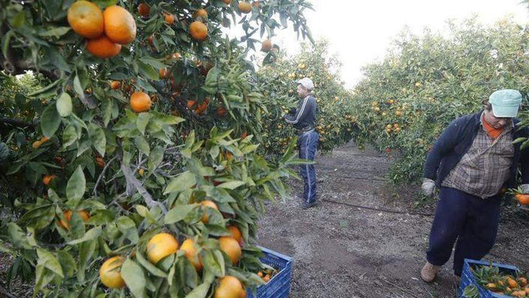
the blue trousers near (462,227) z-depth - 3.26 m
